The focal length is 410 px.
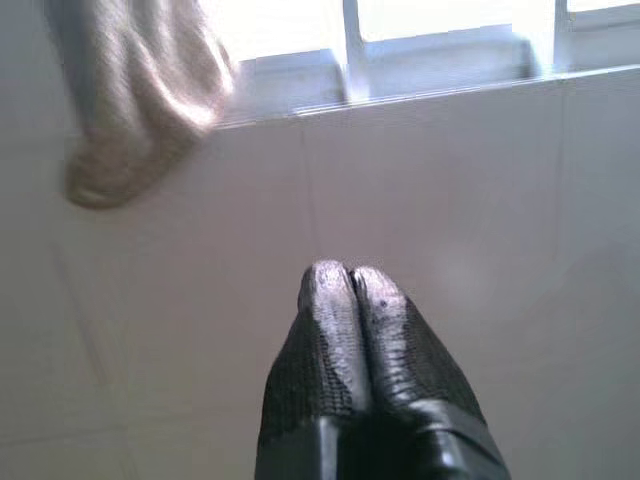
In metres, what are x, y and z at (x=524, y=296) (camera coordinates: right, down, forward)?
(0.157, 0.044, 0.314)

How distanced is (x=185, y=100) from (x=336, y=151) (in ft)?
0.365

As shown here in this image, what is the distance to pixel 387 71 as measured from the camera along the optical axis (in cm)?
32.9

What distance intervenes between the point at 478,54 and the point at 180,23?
0.235 m

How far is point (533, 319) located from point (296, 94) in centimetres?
26.1

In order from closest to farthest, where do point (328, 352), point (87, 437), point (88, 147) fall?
point (328, 352) → point (88, 147) → point (87, 437)

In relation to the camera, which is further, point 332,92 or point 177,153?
point 332,92

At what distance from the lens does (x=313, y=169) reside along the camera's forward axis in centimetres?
27.1

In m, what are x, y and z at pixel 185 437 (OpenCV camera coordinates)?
(-0.111, 0.160, 0.326)

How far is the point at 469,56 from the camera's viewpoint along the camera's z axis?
1.086 ft

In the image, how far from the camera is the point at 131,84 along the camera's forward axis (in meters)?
0.263

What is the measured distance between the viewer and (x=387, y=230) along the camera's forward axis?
11.31 inches

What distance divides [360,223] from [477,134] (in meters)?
0.099

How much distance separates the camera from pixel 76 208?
10.33 inches

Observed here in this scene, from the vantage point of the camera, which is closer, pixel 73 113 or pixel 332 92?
pixel 73 113

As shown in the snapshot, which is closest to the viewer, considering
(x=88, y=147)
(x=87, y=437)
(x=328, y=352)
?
(x=328, y=352)

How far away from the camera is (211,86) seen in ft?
0.965

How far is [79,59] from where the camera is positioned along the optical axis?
267 millimetres

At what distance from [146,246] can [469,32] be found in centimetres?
30.1

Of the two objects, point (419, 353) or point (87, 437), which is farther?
point (87, 437)

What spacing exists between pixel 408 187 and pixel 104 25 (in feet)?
0.756

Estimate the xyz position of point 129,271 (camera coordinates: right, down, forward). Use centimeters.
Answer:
(-13.3, 2.2, 28.0)

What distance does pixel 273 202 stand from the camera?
10.82 inches
